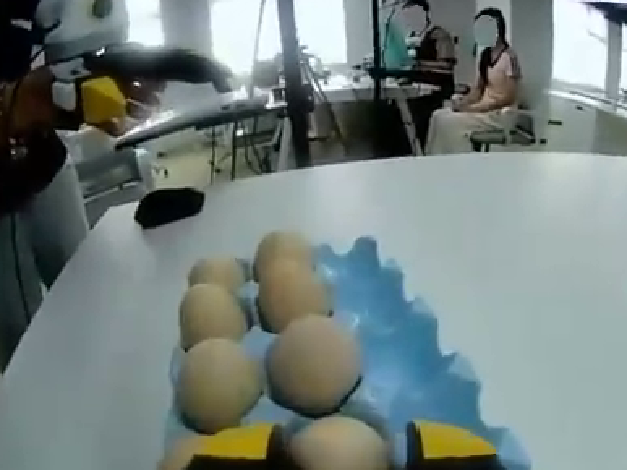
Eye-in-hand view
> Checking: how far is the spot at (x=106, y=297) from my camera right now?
28.5 cm
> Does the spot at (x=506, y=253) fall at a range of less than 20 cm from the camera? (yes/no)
no
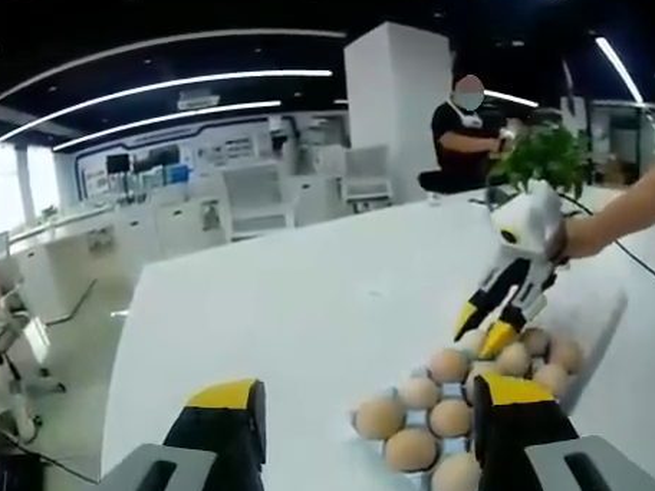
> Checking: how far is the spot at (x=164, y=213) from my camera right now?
227.2 cm
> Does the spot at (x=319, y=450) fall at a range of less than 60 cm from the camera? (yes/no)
yes
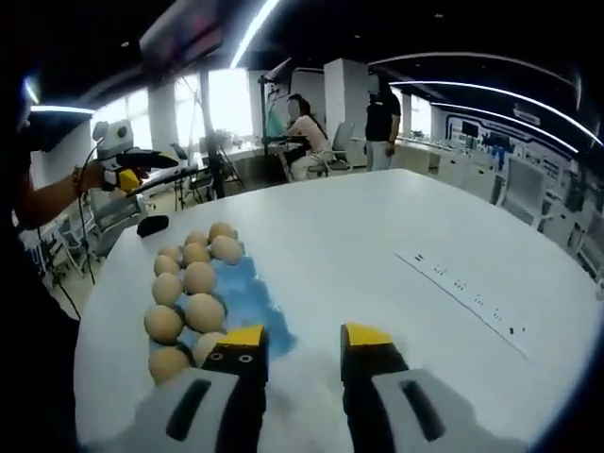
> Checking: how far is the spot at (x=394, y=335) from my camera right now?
17.7 cm
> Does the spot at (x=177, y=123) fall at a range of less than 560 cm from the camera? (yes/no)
yes
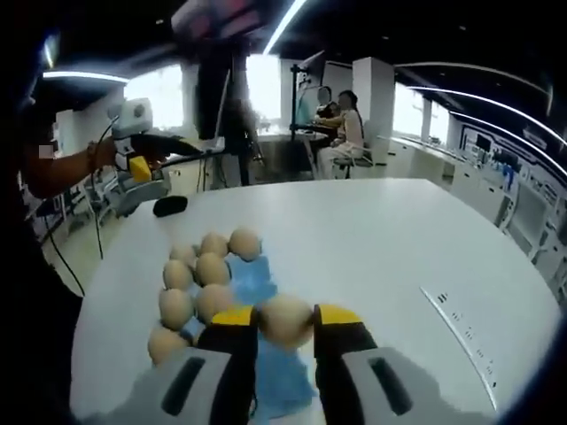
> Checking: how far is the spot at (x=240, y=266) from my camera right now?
23.6 cm
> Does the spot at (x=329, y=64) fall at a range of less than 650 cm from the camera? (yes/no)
yes
